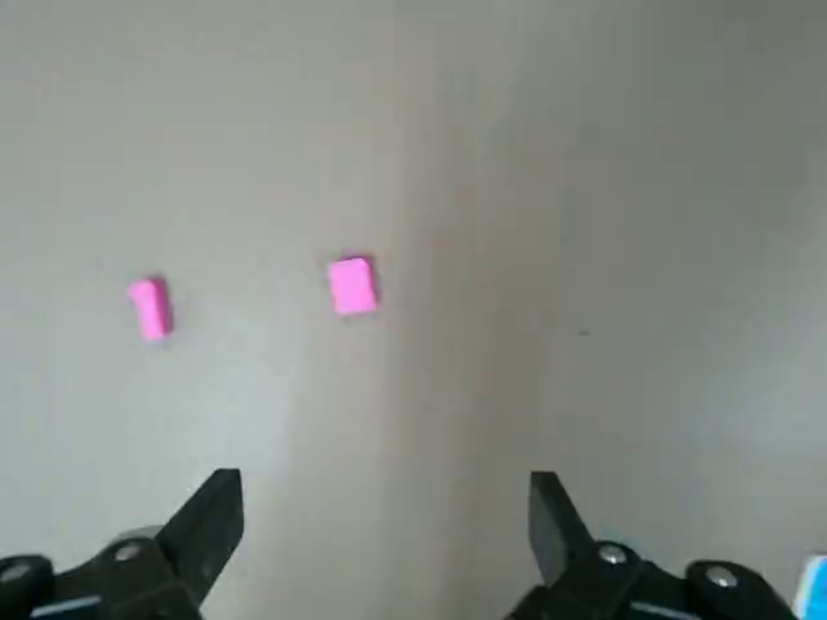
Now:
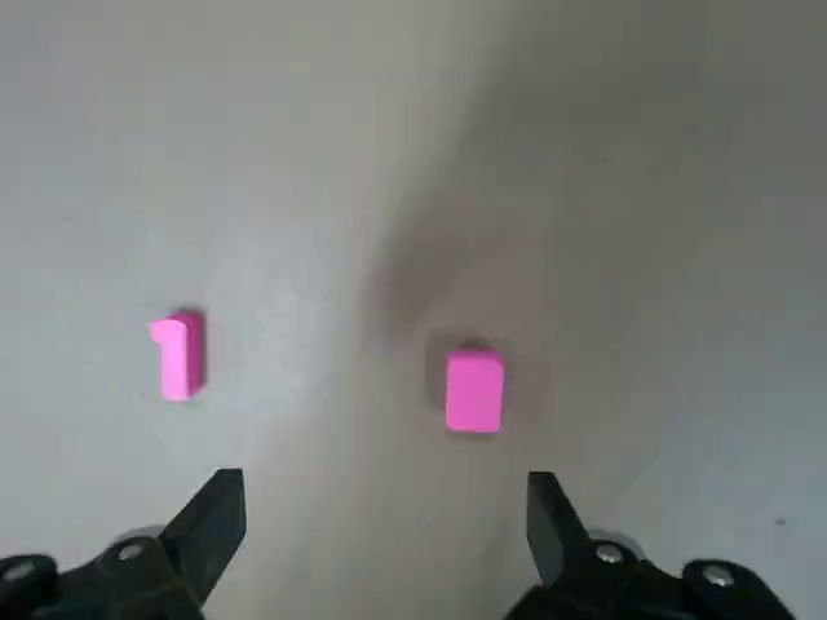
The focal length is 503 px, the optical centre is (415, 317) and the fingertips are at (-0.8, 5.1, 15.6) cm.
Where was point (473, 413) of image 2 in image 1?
[353, 299]
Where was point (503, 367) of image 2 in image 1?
[365, 262]
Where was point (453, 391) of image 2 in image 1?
[336, 286]
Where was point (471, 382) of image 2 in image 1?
[347, 277]
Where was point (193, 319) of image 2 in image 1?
[158, 282]
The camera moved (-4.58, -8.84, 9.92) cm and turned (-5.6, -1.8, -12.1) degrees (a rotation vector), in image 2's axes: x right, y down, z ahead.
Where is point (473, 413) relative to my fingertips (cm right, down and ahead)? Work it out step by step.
In image 1: (353, 299)
Lens distortion: small
Corrected for the turn = (353, 299) rotated by (5.6, 1.8, 12.1) degrees = (379, 239)
Disparity in y = 239 - 413 = -174 px
Pixels from centre = 239 - 317 = -78 px
Depth = (focal length * move down - pixels from centre * move ahead) / disparity = (503 * (-8.84) - (-78) * 9.92) / (-174) = (-4446.52 - (-773.76)) / (-174) = -3672.76 / (-174) = 21.1 cm
Right of the camera = (x - centre x) * depth / focal length = (473 - 415) * 21.1 / 503 = 2.4 cm
Down from the camera = (y - centre y) * depth / focal length = (413 - 317) * 21.1 / 503 = 4.0 cm
Offset = (right, down, depth) - fingertips = (2.4, 4.0, 21.1) - (-0.8, 5.1, 15.6) = (3.2, -1.1, 5.5) cm
Would the fingertips close on that exact spot? no
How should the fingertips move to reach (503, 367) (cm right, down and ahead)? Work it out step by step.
In image 1: (365, 262)
Lens distortion: small
Corrected for the turn = (365, 262) rotated by (5.6, 1.8, 12.1) degrees = (398, 204)
Disparity in y = 204 - 367 = -163 px
Pixels from centre = 204 - 317 = -113 px
Depth = (focal length * move down - pixels from centre * move ahead) / disparity = (503 * (-8.84) - (-113) * 9.92) / (-163) = (-4446.52 - (-1120.96)) / (-163) = -3325.56 / (-163) = 20.4 cm
Right of the camera = (x - centre x) * depth / focal length = (503 - 415) * 20.4 / 503 = 3.6 cm
Down from the camera = (y - centre y) * depth / focal length = (367 - 317) * 20.4 / 503 = 2.0 cm
Offset = (right, down, depth) - fingertips = (3.6, 2.0, 20.4) - (-0.8, 5.1, 15.6) = (4.4, -3.1, 4.8) cm
Would the fingertips close on that exact spot? no
